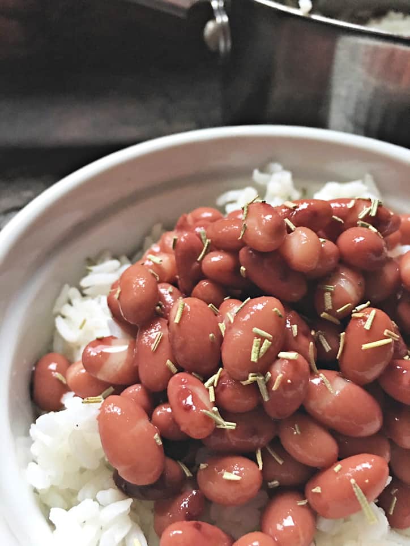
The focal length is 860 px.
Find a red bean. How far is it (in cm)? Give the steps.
Pixel: (131, 441)
Opposite edges: (109, 396), (150, 483)
Span in the image = √((150 − 109)² + (483 − 396)²) = 96 px
Actual span ≈ 1.4 cm
Depth = focal length × actual span ÷ span in the image = 860 × 1.4 ÷ 96 = 12.5 cm
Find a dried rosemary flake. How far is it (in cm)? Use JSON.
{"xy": [363, 502], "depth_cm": 12.4}
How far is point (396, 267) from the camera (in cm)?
14.4
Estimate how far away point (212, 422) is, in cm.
12.9
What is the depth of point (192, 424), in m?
0.13
